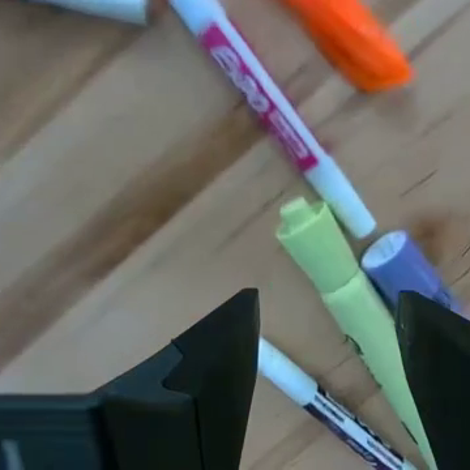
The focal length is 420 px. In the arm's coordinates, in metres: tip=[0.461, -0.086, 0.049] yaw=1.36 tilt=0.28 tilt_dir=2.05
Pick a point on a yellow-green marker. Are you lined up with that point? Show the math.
Yellow-green marker: pixel (325, 255)
Going straight down, the gripper lands at: (310, 284)
Offset right in the picture ≈ 0.003 m
Offset up in the picture ≈ 0.010 m
Picture right, in the arm's axes = (cos(yaw), sin(yaw)) = (cos(1.36), sin(1.36)) = (0.209, 0.978)
Picture up, in the arm's axes = (-sin(yaw), cos(yaw)) = (-0.978, 0.209)
Move = offset right · picture right + offset up · picture up = 0.003 · (0.209, 0.978) + 0.010 · (-0.978, 0.209) = (-0.009, 0.005) m
Goal = tip + move = (0.461, -0.086) + (-0.009, 0.005) = (0.452, -0.081) m
Distance to move = √((-0.009)² + 0.005²) = 0.010 m
Lined up (within 0.02 m)? 0.010 < 0.02, so yes
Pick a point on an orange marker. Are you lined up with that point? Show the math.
Orange marker: pixel (353, 47)
Going straight down, the gripper lands at: (310, 284)
Offset right in the picture ≈ 0.011 m
Offset up in the picture ≈ 0.071 m
Picture right, in the arm's axes = (cos(yaw), sin(yaw)) = (cos(1.36), sin(1.36)) = (0.209, 0.978)
Picture up, in the arm's axes = (-sin(yaw), cos(yaw)) = (-0.978, 0.209)
Move = offset right · picture right + offset up · picture up = 0.011 · (0.209, 0.978) + 0.071 · (-0.978, 0.209) = (-0.067, 0.026) m
Goal = tip + move = (0.461, -0.086) + (-0.067, 0.026) = (0.394, -0.060) m
Distance to move = √((-0.067)² + 0.026²) = 0.072 m
Lined up (within 0.02 m)? 0.072 ≥ 0.02, so no
